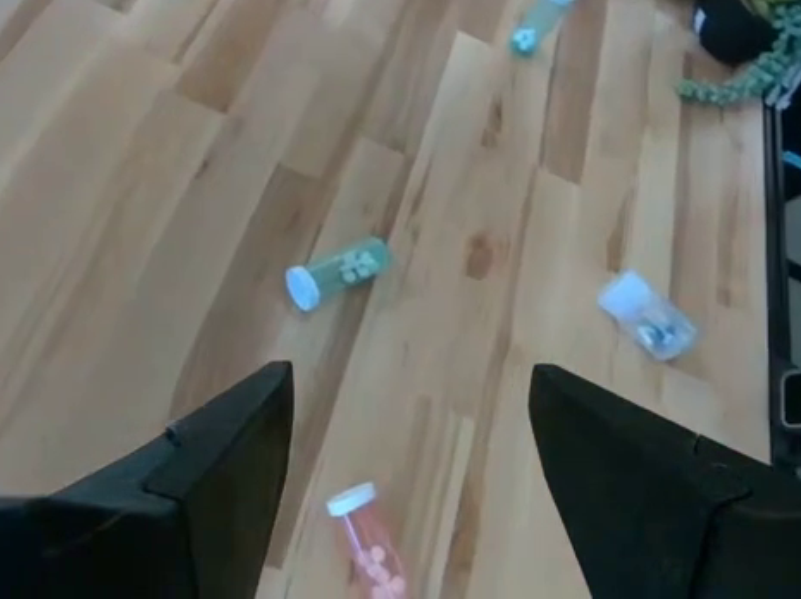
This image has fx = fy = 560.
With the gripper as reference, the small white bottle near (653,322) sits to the right.
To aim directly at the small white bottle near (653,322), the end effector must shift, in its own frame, down.
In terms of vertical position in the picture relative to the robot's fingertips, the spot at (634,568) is further down.
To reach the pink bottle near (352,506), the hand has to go left.
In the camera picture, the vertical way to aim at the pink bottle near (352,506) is down.
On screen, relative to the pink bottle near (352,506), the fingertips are higher.
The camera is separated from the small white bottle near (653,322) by 39.3 cm.
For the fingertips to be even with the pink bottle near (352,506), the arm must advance 13.7 cm.
